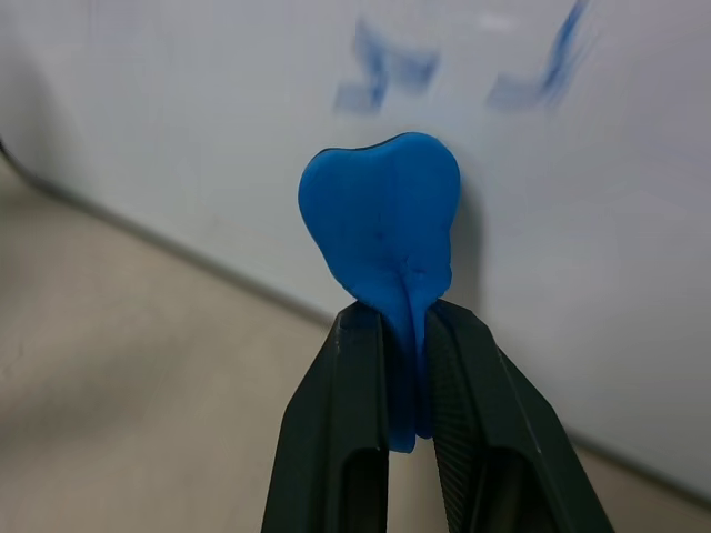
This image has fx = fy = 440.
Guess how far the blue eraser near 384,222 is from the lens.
9.1 centimeters.
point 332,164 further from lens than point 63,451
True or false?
False.
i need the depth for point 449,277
9.4 centimeters.
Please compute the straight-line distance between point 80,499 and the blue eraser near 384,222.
11.5 centimeters.
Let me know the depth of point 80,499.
12.1 centimeters.
